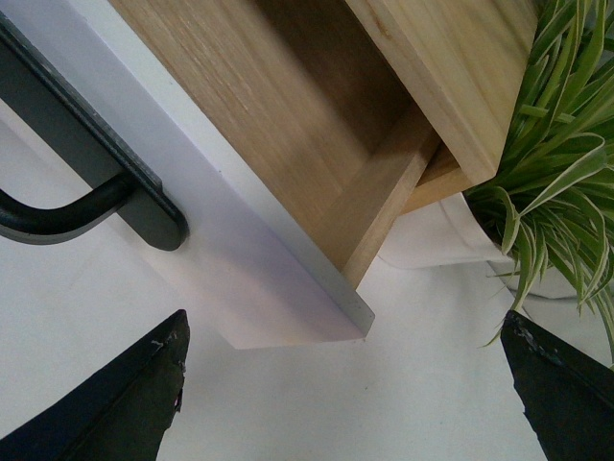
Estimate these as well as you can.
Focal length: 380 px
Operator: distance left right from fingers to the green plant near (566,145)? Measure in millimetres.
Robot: right: 181
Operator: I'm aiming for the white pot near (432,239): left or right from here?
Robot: right
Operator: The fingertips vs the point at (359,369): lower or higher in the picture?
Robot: higher
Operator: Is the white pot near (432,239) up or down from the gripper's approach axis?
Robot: down
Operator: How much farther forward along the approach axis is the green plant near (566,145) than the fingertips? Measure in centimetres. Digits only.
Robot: 19.7
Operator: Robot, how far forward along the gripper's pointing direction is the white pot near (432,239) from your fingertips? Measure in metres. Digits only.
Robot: 0.234
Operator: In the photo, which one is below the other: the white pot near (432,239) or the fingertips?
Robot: the fingertips
